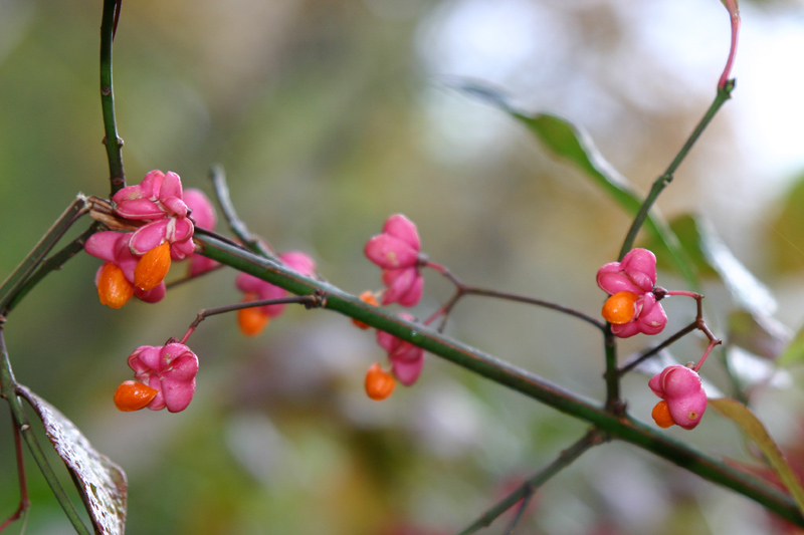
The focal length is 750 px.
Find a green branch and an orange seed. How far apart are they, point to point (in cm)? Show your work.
Green branch: pixel (672, 167), depth ≈ 11.5 cm
Orange seed: pixel (152, 267), depth ≈ 10.5 cm
Difference in the image plane ≈ 7.8 cm
Depth difference = 11.5 − 10.5 = 1.0 cm
Straight-line distance = √(difference in the image plane² + depth difference²) = √(7.8² + 1.0²) = 7.9 cm
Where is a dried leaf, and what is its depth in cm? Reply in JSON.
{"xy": [85, 468], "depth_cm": 11.1}
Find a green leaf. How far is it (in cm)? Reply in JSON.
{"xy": [589, 165], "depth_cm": 14.4}
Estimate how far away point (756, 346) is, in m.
0.17
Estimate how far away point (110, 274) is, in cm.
11.2
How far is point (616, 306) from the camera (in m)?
0.11
